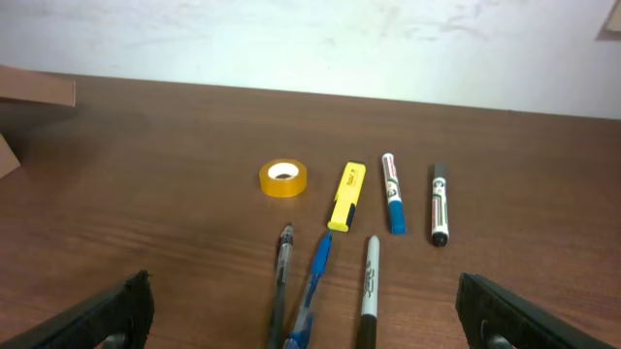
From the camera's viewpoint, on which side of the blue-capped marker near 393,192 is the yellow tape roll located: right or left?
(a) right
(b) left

(b)

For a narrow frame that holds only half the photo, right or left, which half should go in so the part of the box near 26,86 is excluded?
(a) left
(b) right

(b)

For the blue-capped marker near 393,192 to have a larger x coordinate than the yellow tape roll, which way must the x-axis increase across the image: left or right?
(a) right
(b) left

(a)

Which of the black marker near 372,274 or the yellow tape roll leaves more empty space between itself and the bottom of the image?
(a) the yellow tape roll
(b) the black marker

(a)

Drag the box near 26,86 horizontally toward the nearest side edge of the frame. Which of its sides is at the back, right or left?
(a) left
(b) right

(b)

